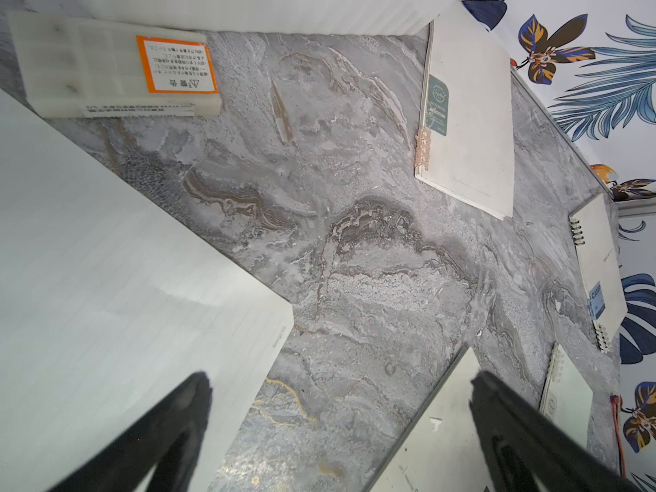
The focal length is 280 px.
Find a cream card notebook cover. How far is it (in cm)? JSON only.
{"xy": [588, 221], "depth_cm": 55.9}
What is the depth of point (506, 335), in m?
0.38
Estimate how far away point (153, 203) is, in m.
0.18
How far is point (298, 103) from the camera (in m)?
0.24
